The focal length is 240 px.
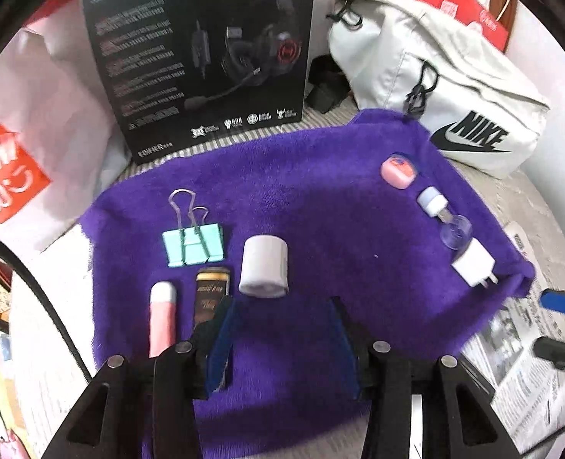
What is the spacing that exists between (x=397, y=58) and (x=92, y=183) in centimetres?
33.9

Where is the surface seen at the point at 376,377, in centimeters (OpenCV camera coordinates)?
(3.2, 4.9, 6.2)

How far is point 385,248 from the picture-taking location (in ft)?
0.575

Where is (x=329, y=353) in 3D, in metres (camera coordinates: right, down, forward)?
(0.030, 0.078, 0.132)

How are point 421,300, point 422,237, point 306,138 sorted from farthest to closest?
point 306,138
point 422,237
point 421,300

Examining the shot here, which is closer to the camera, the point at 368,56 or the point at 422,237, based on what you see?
the point at 422,237

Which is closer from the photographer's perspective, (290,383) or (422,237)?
(290,383)

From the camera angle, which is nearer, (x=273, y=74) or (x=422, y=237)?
(x=422, y=237)

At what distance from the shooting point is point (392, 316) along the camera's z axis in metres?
0.145

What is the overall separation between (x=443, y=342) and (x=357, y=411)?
81 mm

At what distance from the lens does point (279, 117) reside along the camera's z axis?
10.35 inches

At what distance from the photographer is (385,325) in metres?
0.142

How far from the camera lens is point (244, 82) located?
0.208 m

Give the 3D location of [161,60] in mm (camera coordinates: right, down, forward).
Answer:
(-108, -154, 151)

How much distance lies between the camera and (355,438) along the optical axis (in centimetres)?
10.1

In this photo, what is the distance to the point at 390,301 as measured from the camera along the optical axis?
151 mm

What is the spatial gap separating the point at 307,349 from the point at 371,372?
75 mm

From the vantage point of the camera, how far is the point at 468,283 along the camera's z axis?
0.153 metres

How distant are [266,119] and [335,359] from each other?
253mm

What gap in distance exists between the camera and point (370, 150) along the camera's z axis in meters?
0.225

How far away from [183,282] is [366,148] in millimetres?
210

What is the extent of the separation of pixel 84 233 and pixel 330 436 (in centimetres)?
24.6

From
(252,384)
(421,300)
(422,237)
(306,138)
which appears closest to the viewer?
(252,384)
